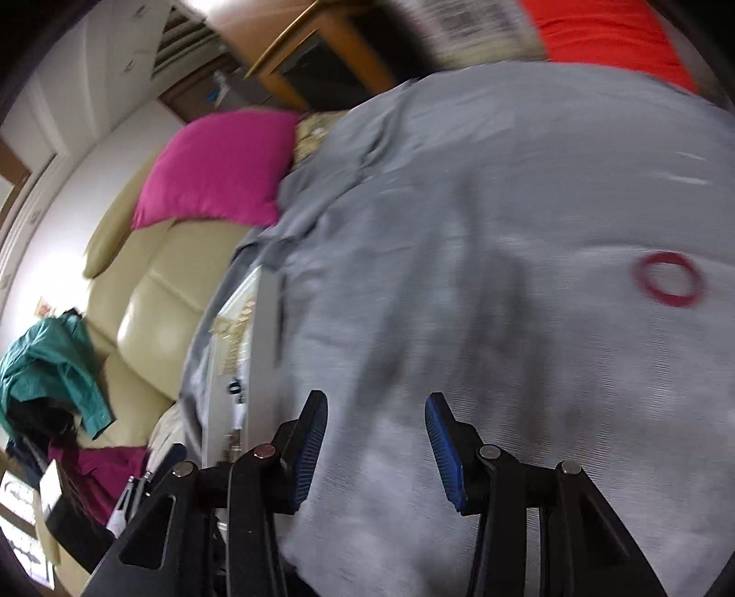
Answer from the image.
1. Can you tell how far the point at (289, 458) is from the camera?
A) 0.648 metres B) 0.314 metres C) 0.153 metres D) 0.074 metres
D) 0.074 metres
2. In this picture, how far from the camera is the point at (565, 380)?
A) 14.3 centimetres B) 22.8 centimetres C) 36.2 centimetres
A) 14.3 centimetres
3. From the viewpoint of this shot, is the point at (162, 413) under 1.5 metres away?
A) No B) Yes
B) Yes
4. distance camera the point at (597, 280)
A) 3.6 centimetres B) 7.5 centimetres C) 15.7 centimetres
C) 15.7 centimetres
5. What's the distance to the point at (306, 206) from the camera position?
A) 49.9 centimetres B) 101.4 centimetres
A) 49.9 centimetres
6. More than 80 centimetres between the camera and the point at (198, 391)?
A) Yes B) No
B) No
